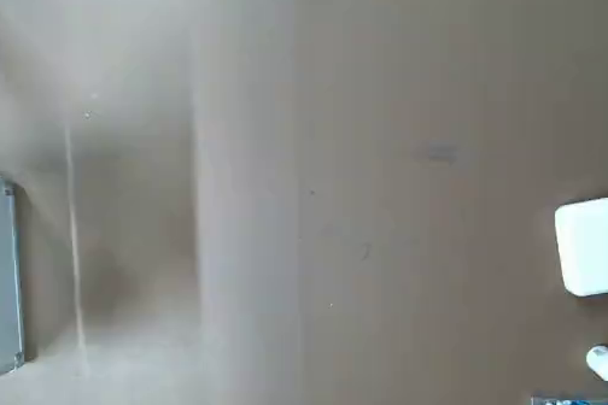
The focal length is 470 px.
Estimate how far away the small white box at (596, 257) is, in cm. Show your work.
Real span ≈ 10.7 cm
Endpoints: (587, 201), (602, 293)
Span in pixels = sqrt((602 - 587)^2 + (293 - 201)^2) = 93 px
Distance from the camera = focal length * real span / span in pixels = 470 * 10.7 / 93 = 54.1 cm
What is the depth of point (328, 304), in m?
0.586
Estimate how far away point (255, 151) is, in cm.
57.1
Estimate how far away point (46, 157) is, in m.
0.585
